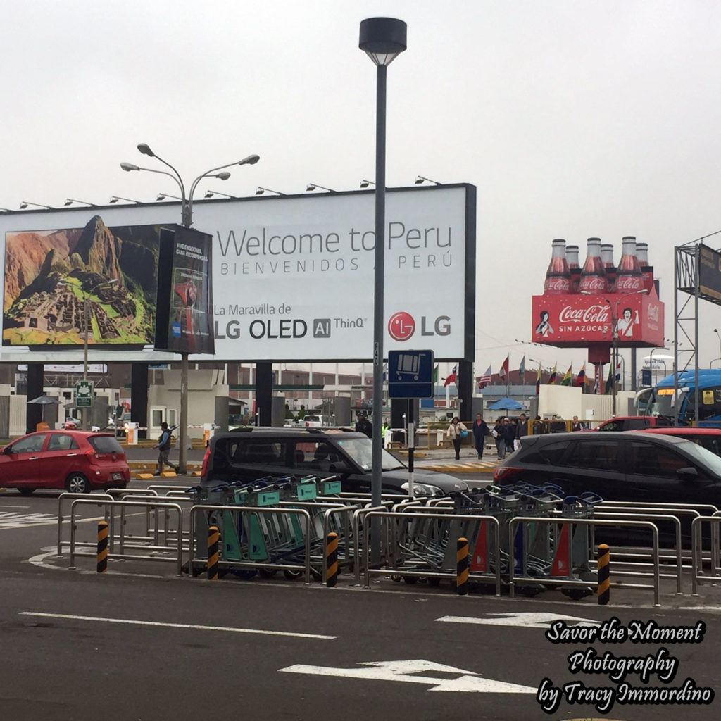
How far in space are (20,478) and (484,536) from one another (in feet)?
56.1

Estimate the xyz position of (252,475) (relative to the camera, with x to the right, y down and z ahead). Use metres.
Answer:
(-1.60, 1.71, 17.19)

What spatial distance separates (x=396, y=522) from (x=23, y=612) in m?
4.14

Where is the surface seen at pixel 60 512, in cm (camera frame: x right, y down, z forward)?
(-375, 189, 1446)

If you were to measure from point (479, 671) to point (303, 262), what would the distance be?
4632cm

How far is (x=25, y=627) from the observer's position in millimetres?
10031

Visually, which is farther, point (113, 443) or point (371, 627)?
point (113, 443)

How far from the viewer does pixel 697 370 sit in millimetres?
39406

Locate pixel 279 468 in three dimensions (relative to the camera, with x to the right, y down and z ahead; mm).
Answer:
(-1198, 1607, 17219)

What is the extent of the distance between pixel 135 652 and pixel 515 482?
7833mm

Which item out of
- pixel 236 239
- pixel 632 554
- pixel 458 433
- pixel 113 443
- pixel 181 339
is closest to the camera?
pixel 632 554

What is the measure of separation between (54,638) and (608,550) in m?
5.10

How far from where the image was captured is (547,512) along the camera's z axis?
40.0 feet

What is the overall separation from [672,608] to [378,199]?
19.4 ft

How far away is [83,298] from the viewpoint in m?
57.8

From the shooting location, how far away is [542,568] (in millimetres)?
11867

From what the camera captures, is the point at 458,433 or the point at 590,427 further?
the point at 590,427

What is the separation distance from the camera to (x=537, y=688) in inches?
296

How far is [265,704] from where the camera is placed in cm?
718

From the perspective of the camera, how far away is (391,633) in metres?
9.68

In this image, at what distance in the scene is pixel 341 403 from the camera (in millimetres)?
56875

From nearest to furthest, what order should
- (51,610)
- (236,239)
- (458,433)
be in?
1. (51,610)
2. (458,433)
3. (236,239)

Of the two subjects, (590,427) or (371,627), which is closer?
(371,627)
